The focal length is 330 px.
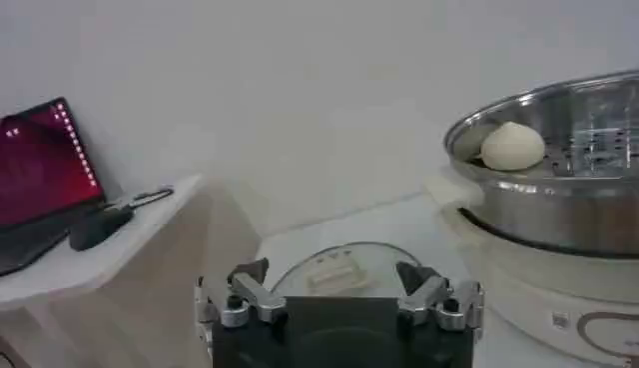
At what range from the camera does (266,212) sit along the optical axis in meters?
0.823

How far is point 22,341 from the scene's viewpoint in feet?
2.621

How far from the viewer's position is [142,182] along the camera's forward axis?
0.817 metres

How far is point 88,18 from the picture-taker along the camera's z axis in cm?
68.6

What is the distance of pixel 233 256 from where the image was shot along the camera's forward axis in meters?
0.884

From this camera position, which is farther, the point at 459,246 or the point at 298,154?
the point at 298,154

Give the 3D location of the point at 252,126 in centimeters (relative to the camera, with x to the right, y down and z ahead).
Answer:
(-14.7, -13.1, 74.2)

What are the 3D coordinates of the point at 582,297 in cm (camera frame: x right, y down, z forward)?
(25.1, 10.6, 30.9)

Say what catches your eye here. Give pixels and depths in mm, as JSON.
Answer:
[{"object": "steamer", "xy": [559, 201], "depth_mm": 268}, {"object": "cover", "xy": [334, 271], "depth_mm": 534}, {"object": "loaded bun", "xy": [513, 147], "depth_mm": 428}]

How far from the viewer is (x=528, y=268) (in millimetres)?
331

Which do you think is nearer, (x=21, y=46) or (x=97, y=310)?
(x=21, y=46)

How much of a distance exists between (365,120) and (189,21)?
418 mm

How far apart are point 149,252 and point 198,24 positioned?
59.9cm

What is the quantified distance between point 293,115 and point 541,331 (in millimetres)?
567

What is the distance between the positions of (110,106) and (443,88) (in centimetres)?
73.9

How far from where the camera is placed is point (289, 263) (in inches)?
27.20

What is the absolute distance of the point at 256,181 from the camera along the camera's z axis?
31.21 inches

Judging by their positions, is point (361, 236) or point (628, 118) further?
point (361, 236)
